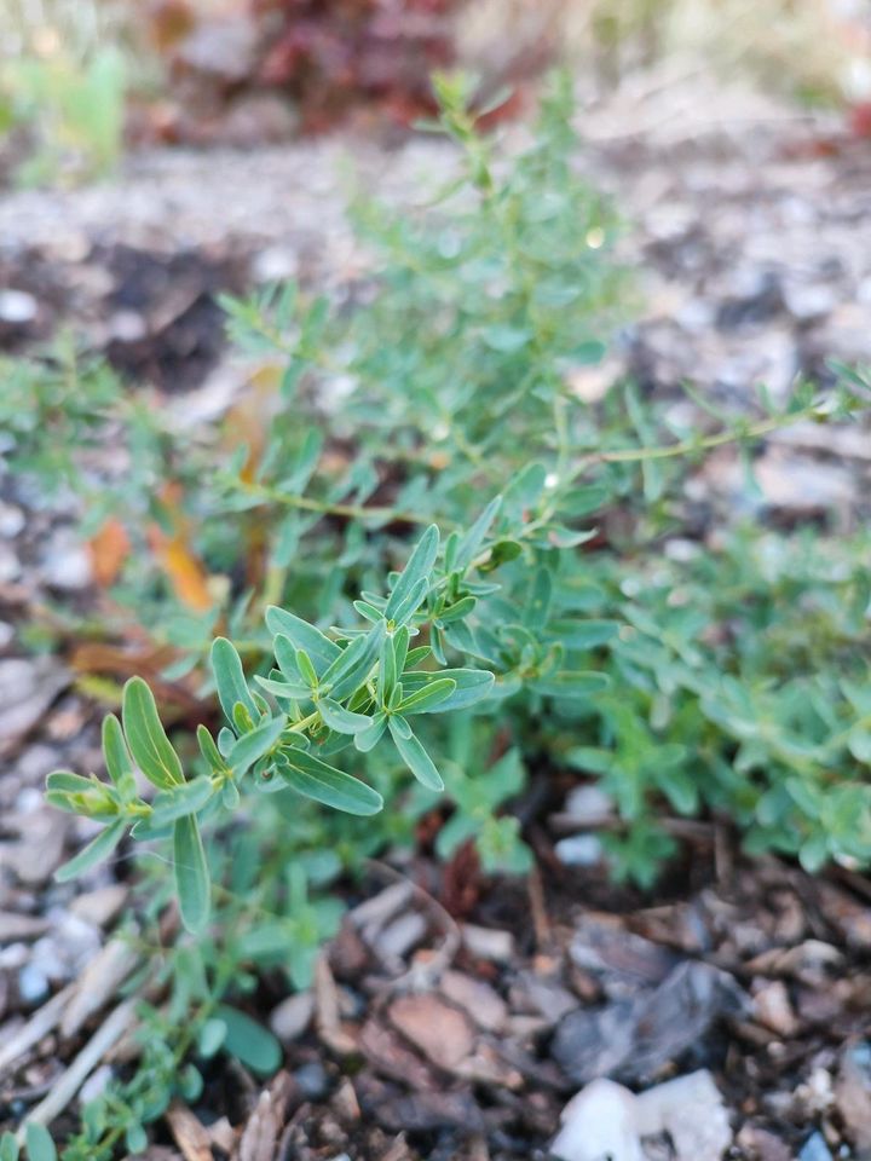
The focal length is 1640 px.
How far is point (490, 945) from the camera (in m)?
0.355
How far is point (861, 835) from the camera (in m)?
0.326
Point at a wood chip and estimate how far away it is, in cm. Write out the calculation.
Pixel: (84, 1064)
Opposite edges: (24, 1127), (134, 1001)
Apparent span = √((134 − 24)² + (1127 − 1001)²) = 167 px
Actual span ≈ 3.4 cm
Distance = focal length × actual span / apparent span = 1640 × 3.4 / 167 = 33.4 cm
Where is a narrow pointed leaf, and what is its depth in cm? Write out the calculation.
Pixel: (149, 737)
Opposite edges: (128, 681), (168, 789)
Apparent span = √((168 − 128)² + (789 − 681)²) = 115 px
Actual span ≈ 1.8 cm
Distance = focal length × actual span / apparent span = 1640 × 1.8 / 115 = 25.7 cm
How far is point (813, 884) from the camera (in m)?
0.360
